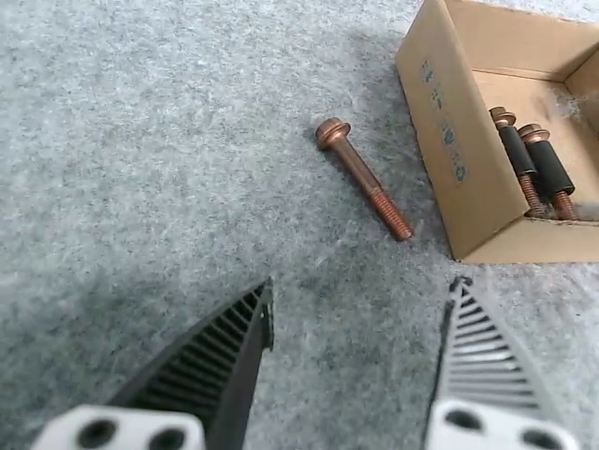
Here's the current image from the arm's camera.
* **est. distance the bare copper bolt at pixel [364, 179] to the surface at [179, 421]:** 6.9in
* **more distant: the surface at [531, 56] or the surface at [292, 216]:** the surface at [531, 56]
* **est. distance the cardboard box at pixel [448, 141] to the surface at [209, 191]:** 5.2in
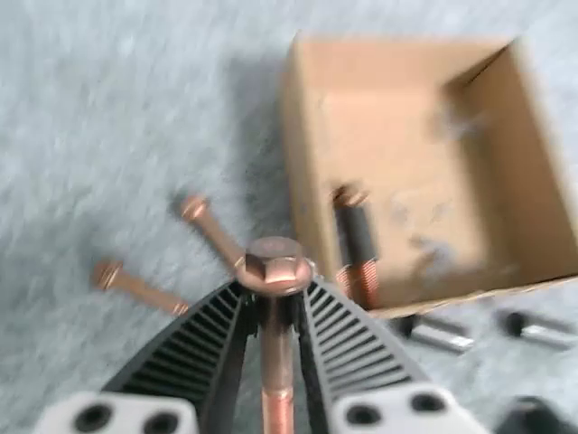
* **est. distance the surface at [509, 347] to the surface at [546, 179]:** 4.3in
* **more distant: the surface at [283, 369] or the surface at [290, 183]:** the surface at [290, 183]
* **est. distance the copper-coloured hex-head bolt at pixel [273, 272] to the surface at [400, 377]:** 1.7in
